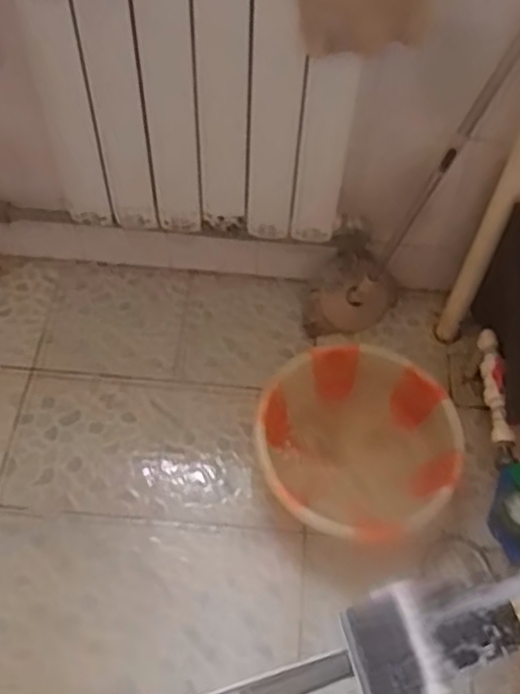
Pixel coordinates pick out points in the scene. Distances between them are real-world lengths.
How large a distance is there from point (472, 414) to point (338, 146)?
0.65 meters

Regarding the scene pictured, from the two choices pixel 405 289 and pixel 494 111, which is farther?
pixel 405 289

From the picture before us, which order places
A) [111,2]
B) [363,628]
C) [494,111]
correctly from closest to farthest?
[363,628], [111,2], [494,111]

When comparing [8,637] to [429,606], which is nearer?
[429,606]

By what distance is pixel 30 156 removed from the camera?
4.555ft

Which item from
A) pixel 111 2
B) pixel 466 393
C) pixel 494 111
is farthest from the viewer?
pixel 466 393

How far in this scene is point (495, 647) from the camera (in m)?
0.91

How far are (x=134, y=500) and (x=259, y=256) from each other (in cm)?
61.1

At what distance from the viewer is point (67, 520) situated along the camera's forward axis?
138.3 cm

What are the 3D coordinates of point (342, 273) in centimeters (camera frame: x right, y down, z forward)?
(18.4, -16.3, 154.5)

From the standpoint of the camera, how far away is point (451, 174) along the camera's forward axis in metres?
1.26

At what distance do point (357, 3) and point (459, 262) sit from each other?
2.360 feet

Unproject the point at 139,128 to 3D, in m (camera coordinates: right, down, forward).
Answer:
(-0.210, -0.383, 1.230)

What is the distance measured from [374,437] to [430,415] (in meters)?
0.12

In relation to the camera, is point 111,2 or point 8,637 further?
point 8,637

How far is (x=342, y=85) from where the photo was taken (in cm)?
109.0

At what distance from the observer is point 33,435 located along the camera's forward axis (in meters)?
1.45

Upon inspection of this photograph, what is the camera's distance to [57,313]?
5.289 ft

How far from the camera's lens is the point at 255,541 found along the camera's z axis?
135.4 cm

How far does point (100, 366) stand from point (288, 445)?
0.45 m

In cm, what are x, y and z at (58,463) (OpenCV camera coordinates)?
(-40.0, 23.2, 142.7)

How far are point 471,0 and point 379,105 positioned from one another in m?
0.21

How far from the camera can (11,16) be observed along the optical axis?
3.825ft
